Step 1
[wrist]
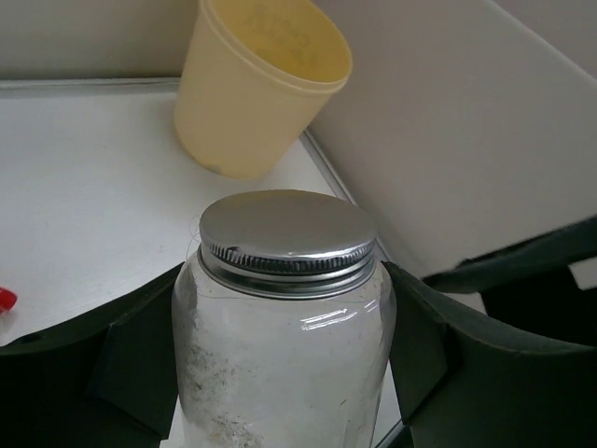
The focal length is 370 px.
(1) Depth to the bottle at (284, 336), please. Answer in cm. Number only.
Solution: 9.2
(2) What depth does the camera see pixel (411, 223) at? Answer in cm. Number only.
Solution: 74.3
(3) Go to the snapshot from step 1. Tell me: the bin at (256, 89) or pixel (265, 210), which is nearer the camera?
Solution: pixel (265, 210)
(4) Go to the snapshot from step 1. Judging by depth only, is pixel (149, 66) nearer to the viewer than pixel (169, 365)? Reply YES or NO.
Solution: NO
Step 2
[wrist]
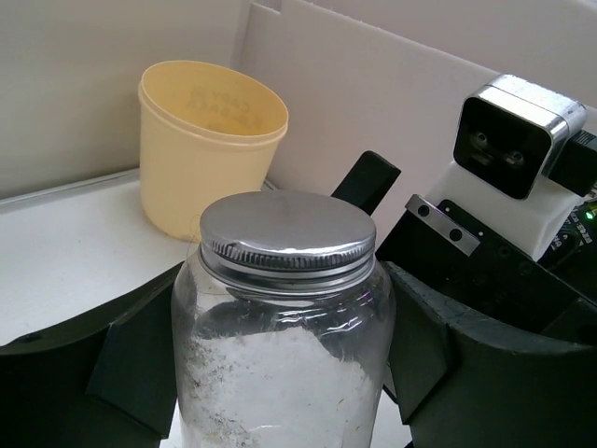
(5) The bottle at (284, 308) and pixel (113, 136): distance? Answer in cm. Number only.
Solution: 72.9
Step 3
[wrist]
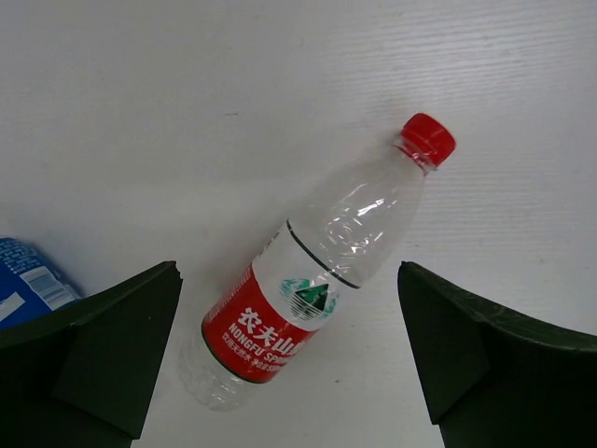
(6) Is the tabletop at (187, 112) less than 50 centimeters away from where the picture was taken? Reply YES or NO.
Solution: YES
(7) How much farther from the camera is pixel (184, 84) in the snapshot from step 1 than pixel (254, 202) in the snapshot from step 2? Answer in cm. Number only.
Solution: 43.5
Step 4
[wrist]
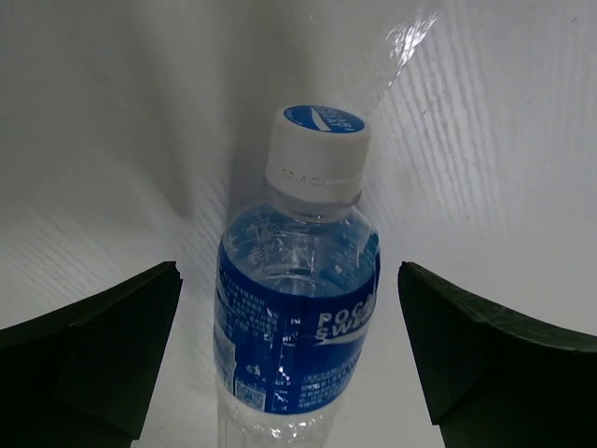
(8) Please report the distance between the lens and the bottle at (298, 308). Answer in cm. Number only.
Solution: 11.3
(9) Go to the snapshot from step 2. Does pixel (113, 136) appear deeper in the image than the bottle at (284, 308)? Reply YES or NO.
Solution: YES
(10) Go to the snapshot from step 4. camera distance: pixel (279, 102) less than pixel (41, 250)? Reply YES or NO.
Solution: YES
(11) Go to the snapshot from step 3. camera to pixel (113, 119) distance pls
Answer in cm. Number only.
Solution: 26.0
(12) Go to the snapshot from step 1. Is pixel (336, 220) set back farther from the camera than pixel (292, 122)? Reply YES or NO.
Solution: NO
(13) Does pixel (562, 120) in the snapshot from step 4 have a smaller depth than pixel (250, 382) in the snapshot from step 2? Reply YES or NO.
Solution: NO
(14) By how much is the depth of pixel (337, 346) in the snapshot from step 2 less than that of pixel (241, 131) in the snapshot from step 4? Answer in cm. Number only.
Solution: 4.0
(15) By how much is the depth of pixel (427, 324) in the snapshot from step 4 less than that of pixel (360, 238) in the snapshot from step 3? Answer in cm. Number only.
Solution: 10.0
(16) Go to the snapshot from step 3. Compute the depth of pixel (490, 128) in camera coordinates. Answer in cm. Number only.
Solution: 23.8
